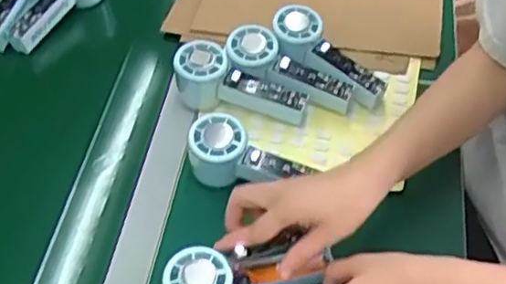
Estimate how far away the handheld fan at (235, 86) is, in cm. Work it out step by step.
Edge pixels: (175, 77), (307, 97)
Physical size ≈ 14.7 cm
Apparent size = √((307 − 175)² + (97 − 77)²) = 134 px
Focal length ≈ 630 px
Distance = focal length × physical size / apparent size = 630 × 14.7 / 134 = 69.1 cm
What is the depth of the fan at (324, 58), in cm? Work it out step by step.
Edge pixels: (273, 16), (385, 89)
Physical size ≈ 15.1 cm
Apparent size = √((385 − 273)² + (89 − 16)²) = 134 px
Distance = focal length × physical size / apparent size = 630 × 15.1 / 134 = 71.0 cm
